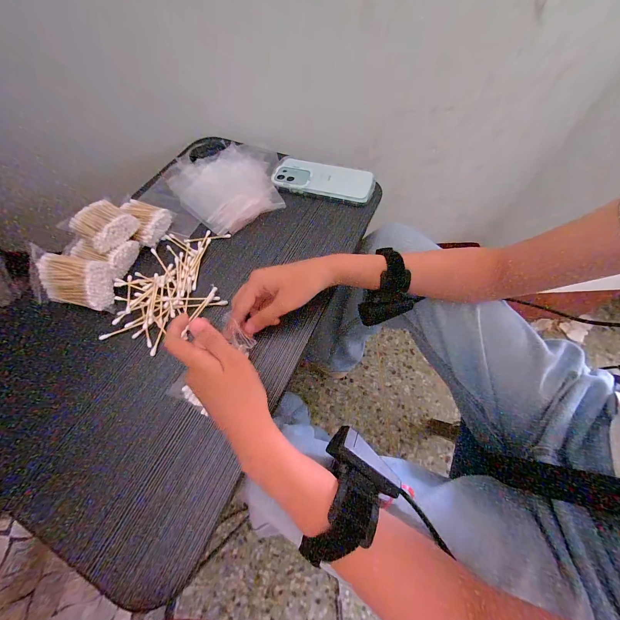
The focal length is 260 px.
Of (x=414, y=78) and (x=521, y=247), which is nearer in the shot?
(x=521, y=247)

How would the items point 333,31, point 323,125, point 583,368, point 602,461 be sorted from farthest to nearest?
point 323,125 → point 333,31 → point 583,368 → point 602,461

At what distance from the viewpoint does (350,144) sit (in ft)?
1.90

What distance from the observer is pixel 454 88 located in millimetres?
469

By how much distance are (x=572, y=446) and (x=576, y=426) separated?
0.03 meters

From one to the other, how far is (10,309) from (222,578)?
0.67 m

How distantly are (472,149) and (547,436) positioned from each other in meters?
0.57

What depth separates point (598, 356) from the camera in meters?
0.80

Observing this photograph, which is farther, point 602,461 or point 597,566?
point 602,461

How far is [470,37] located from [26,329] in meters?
0.75

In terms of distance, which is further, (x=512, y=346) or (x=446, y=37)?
(x=446, y=37)

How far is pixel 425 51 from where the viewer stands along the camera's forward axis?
40.1 cm

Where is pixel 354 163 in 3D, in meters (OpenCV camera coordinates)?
(0.107, -0.351, 0.624)

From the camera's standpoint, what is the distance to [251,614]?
55.6 cm

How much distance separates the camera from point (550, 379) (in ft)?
1.10

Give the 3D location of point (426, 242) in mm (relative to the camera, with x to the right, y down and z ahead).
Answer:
(180, -104, 401)

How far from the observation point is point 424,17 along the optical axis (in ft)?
1.17

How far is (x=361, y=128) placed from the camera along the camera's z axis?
53.9cm

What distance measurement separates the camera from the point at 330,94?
474 mm

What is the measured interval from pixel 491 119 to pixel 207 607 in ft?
3.81

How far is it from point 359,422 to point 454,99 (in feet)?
2.48

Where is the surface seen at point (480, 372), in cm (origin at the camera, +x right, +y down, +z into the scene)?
(23.4, 8.6, 35.9)

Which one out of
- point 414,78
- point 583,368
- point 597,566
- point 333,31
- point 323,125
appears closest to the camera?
point 597,566
